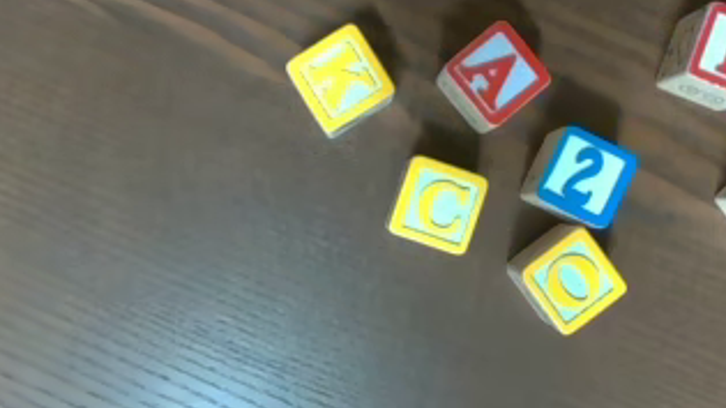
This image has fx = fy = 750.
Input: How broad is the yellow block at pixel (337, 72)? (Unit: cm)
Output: 3.0 centimeters
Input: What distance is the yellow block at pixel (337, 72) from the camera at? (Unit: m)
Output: 0.272 meters
